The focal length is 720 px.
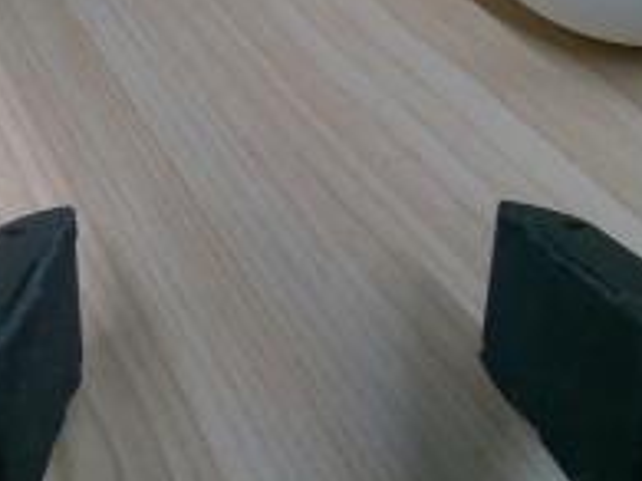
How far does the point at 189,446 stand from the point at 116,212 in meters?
0.040

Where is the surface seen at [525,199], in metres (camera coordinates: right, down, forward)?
(0.034, -0.007, 0.125)

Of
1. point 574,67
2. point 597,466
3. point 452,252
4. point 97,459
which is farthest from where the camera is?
point 574,67

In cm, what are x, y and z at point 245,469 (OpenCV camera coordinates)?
(-1.1, 3.1, 9.9)

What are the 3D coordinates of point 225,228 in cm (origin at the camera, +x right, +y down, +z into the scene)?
(-1.6, -0.2, 11.6)

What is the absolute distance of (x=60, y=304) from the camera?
0.080 meters

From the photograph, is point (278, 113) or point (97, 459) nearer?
point (97, 459)

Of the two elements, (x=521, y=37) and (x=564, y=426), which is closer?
(x=564, y=426)

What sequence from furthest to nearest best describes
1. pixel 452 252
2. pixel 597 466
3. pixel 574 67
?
pixel 574 67, pixel 452 252, pixel 597 466

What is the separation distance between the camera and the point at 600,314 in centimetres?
7.2

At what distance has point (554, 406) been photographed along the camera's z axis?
8.0cm

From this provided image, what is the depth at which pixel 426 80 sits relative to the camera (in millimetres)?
135

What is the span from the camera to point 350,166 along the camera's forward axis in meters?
0.125

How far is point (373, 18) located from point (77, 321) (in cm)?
8.5

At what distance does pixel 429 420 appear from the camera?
0.106m

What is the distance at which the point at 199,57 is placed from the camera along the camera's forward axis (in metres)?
0.133

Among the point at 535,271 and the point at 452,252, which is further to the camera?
the point at 452,252

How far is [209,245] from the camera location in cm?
11.4

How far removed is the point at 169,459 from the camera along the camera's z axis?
9.8cm

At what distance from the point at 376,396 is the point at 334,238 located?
26mm
